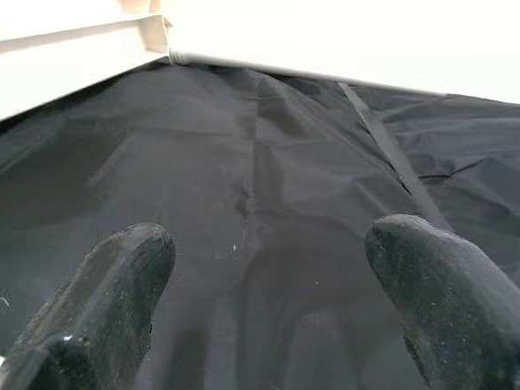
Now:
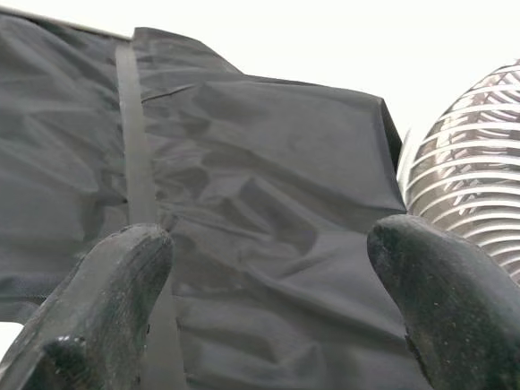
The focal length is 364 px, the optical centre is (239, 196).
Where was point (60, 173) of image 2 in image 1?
hidden
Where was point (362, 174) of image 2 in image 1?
out of view
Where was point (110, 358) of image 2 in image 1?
on the gripper
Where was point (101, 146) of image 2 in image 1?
hidden
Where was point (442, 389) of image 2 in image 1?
on the gripper
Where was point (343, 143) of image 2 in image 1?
out of view
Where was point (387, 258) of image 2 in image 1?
on the gripper
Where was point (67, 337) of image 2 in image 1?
on the gripper
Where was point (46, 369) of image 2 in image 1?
on the gripper
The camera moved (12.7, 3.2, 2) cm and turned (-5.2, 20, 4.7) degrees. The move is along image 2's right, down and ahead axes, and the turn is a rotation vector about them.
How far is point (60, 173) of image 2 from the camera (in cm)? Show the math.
Same point in image 1: hidden, so can't triangulate
Depth by eye ≈ 19.0 cm
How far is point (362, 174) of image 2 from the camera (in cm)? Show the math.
Same point in image 1: out of view, so can't triangulate
Depth by eye ≈ 25.4 cm
